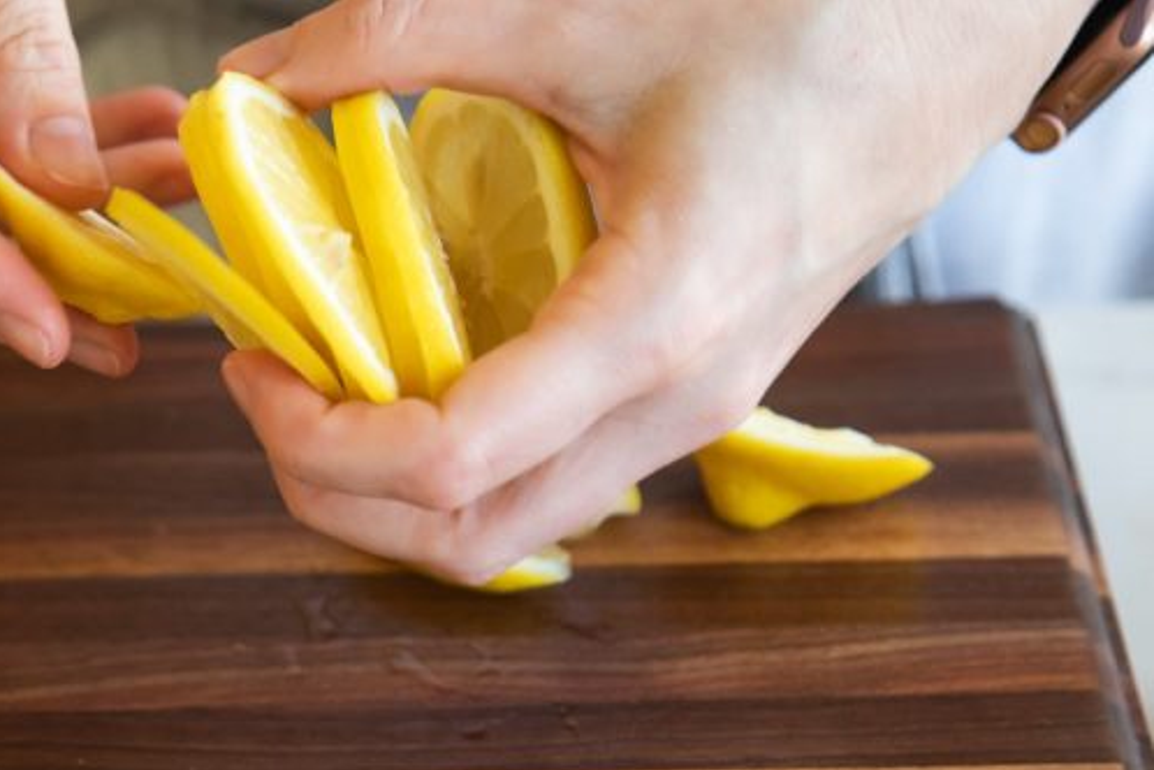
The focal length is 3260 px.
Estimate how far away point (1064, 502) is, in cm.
63.5
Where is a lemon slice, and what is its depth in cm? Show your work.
Pixel: (288, 221)
Edge pixels: (216, 84), (385, 402)
Span in the image = √((385 - 216)² + (402 - 84)²) = 360 px
Actual span ≈ 5.7 cm
Depth = focal length · actual span / span in the image = 3260 · 5.7 / 360 = 51.6 cm
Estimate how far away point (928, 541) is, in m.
0.62
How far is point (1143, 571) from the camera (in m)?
0.66
